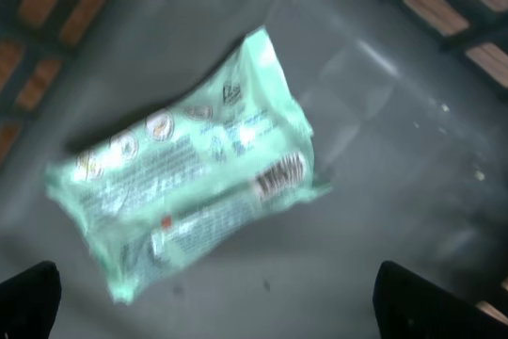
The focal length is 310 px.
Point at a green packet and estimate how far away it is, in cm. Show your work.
Pixel: (206, 168)
Edges: (85, 240), (299, 105)
Apparent span = √((299 - 85)² + (240 - 105)²) = 253 px
Physical span ≈ 12.3 cm
Distance from the camera = focal length × physical span / apparent span = 310 × 12.3 / 253 = 15.1 cm
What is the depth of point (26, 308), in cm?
8.0
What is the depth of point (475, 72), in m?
0.133
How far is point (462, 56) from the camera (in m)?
0.131
